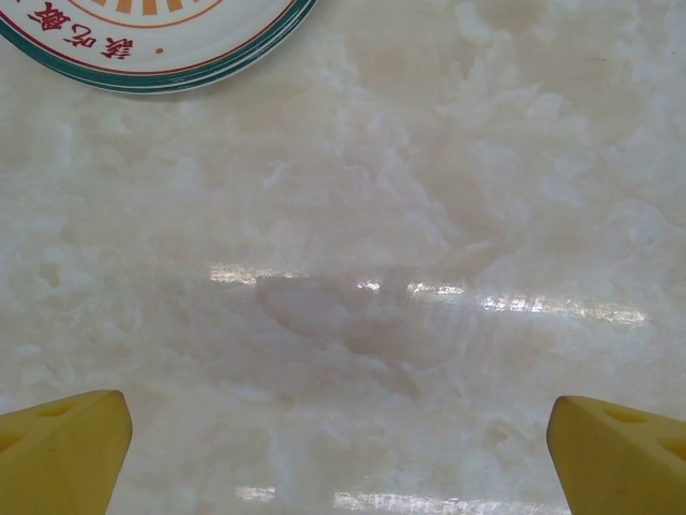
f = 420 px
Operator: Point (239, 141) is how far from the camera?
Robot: 23.0 cm
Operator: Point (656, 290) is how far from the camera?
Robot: 23.5 cm
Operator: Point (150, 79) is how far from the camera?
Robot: 20.3 cm
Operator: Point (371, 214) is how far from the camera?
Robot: 23.2 cm
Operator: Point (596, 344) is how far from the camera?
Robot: 23.5 cm
